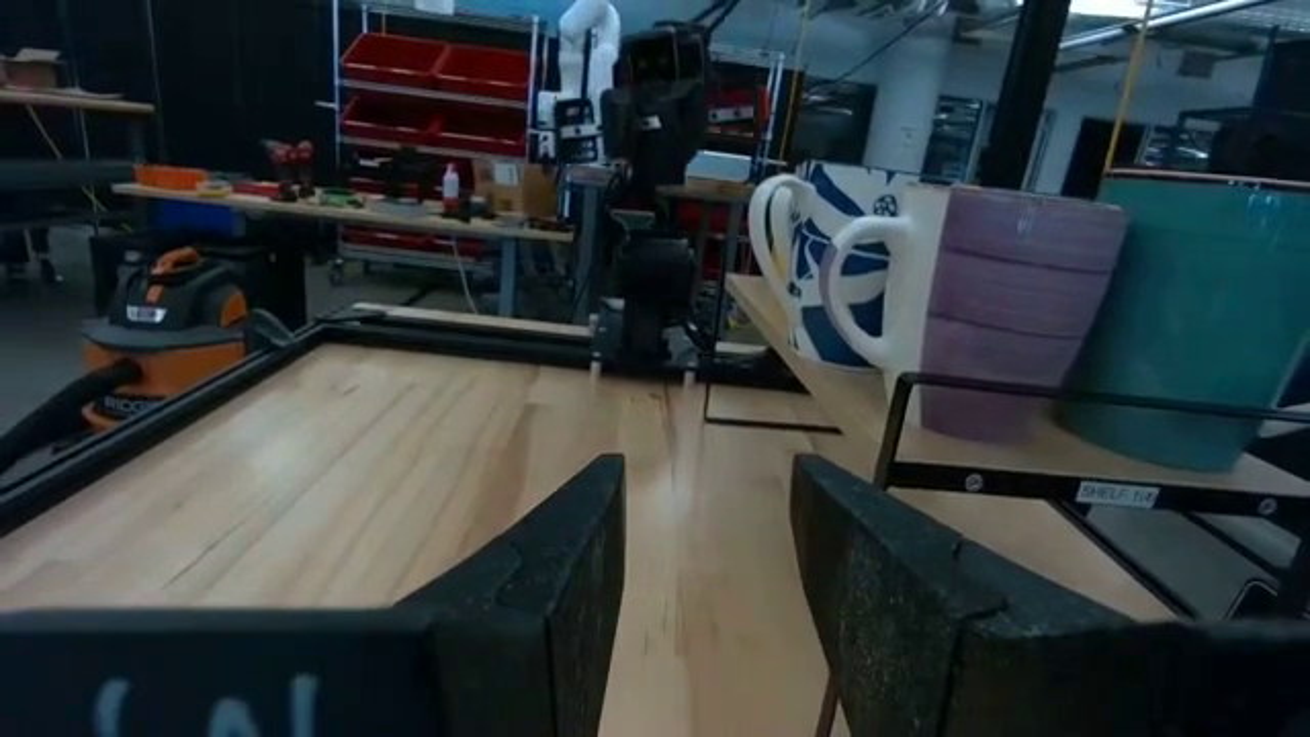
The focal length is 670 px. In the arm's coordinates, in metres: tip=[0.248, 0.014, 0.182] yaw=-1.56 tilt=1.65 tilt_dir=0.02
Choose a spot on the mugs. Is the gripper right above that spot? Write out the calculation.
Mugs: pixel (1018, 308)
Spot straight below the gripper: below the image
Gap right in the image ≈ 0.124 m
Gap up in the image ≈ 0.149 m
Image right, in the arm's axes = (cos(yaw), sin(yaw)) = (cos(-1.56), sin(-1.56)) = (0.011, -1.000)
Image up, in the arm's axes = (-sin(yaw), cos(yaw)) = (1.000, 0.011)
Move = gap right * image right + gap up * image up = 0.124 * (0.011, -1.000) + 0.149 * (1.000, 0.011) = (0.150, -0.122) m
Target = tip + move = (0.248, 0.014) + (0.150, -0.122) = (0.398, -0.108) m
Length of the move = sqrt(0.150^2 + (-0.122)^2) = 0.193 m
Lined up (within 0.02 m)? 0.193 >= 0.02, so no
